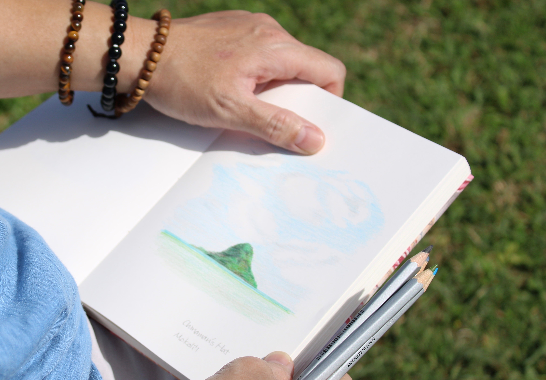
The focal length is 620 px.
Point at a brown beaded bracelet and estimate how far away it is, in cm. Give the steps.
Position in the image: (148, 66)
Opposite edges: (119, 116), (169, 12)
Apparent span = √((169 - 119)² + (116 - 12)²) = 115 px
True span ≈ 7.2 cm
Distance = focal length · true span / apparent span = 620 · 7.2 / 115 = 38.8 cm
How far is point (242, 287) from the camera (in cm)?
34.7
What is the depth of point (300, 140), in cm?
37.0
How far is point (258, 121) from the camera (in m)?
0.379
